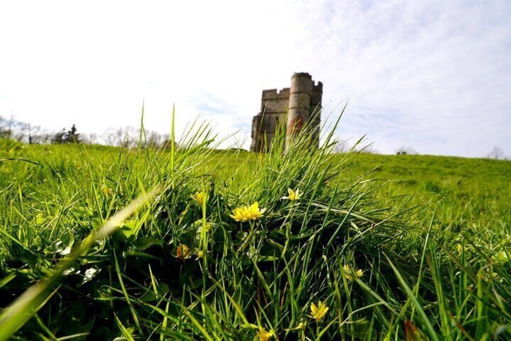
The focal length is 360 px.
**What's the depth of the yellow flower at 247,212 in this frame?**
roughly 33.9 cm

